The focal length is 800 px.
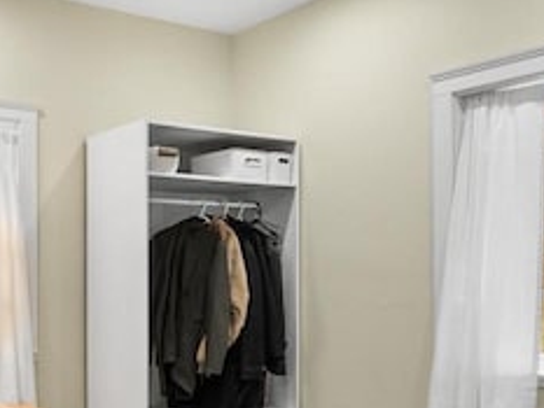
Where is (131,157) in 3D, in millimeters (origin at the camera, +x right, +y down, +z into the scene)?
(-688, -226, 3861)

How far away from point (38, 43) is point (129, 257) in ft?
4.08

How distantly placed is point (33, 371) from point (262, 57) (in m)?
2.21

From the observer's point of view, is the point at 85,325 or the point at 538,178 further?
the point at 85,325

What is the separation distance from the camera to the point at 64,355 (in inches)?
159

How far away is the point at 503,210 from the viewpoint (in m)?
3.49

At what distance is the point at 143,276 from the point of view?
12.3ft

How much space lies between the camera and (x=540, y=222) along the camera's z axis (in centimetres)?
342

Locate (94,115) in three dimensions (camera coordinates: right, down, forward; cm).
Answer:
(-97, -48, 430)

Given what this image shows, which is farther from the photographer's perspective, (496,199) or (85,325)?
(85,325)

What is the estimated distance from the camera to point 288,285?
4375 mm

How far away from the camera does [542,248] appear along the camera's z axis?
3.42 meters

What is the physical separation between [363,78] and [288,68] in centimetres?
56

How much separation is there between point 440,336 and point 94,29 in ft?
7.87

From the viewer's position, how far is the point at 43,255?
13.2 feet

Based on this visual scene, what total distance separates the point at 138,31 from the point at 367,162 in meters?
1.51

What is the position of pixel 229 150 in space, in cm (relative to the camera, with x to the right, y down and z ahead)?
(-23, -27, 421)

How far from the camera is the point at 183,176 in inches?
157

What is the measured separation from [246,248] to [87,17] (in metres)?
1.52

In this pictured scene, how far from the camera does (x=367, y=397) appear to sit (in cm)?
399
